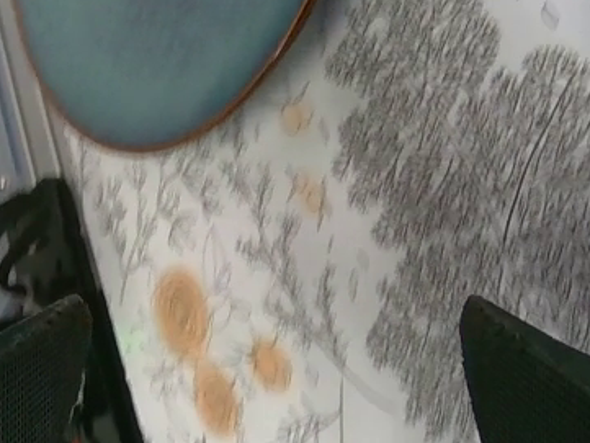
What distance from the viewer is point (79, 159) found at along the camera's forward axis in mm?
330

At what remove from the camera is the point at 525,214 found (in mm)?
174

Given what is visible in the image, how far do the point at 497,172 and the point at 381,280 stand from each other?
2.03 inches

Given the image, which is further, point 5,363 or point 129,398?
point 129,398

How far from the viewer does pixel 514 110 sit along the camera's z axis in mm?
174

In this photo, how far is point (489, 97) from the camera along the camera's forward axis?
0.179m

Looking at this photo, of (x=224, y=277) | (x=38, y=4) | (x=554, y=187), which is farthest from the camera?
(x=38, y=4)

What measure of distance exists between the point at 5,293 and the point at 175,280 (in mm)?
151

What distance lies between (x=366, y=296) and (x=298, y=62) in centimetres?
8.4

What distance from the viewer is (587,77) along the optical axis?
0.530ft

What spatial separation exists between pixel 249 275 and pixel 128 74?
9.9 cm

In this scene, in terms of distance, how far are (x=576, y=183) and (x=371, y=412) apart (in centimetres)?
9.9

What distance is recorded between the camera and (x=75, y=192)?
33.6cm

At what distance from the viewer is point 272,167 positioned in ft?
0.778

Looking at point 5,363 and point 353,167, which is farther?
point 353,167

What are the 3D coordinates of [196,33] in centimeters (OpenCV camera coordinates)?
(-3.7, -7.1, 24.1)

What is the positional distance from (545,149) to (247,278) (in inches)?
4.84

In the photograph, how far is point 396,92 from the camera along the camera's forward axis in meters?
0.199

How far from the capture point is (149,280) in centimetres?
29.4

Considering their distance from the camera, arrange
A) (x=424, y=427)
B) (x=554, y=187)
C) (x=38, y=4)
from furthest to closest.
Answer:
(x=38, y=4) > (x=424, y=427) > (x=554, y=187)

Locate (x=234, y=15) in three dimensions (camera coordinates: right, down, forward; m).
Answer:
(-0.021, -0.072, 0.224)

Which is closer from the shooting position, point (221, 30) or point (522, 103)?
point (522, 103)

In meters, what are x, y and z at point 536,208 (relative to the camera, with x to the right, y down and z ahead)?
(0.064, -0.003, 0.172)
